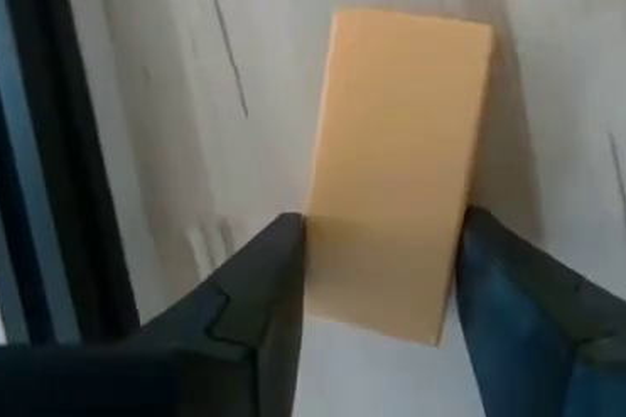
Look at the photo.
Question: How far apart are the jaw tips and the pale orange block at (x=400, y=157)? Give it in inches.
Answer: It's 1.0 in.

